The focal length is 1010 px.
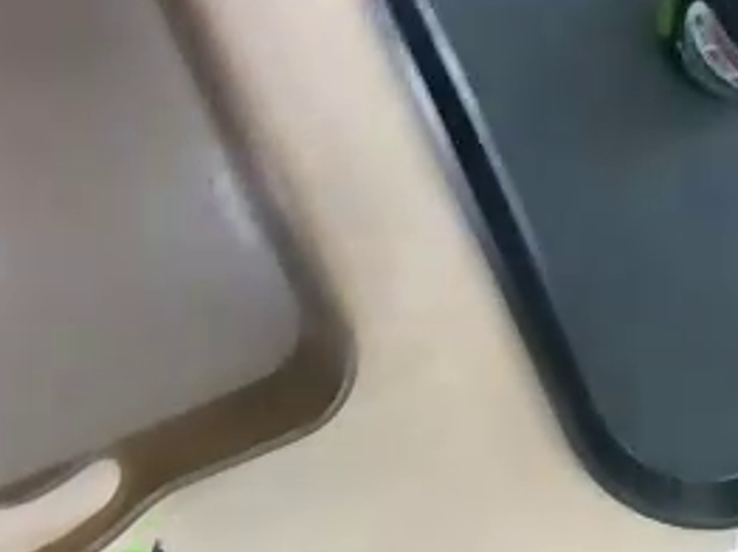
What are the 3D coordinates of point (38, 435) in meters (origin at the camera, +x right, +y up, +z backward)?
(-0.123, -0.058, -0.361)

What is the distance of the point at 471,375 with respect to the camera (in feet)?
1.137

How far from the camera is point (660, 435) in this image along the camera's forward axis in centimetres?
34.3

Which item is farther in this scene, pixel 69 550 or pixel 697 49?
pixel 69 550

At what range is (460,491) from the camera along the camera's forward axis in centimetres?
35.5

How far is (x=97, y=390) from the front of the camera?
14.00 inches

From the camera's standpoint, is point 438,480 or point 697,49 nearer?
point 697,49

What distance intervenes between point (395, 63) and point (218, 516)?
174 millimetres

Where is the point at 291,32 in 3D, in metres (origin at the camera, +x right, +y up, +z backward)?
(-0.026, 0.081, -0.331)

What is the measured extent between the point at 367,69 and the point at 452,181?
47mm

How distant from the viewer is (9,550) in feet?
1.190

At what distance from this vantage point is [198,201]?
34.1cm

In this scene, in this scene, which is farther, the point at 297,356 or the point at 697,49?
the point at 297,356

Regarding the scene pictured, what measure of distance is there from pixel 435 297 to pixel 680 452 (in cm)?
10.3

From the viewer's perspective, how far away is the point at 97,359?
354mm

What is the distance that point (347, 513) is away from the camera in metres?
0.359

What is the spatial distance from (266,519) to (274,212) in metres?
0.112

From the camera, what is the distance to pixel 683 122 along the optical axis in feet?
1.064

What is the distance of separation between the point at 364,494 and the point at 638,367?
0.350ft

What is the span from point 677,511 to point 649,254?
0.302 feet

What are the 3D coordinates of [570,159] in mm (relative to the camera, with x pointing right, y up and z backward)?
(66, 39, -329)
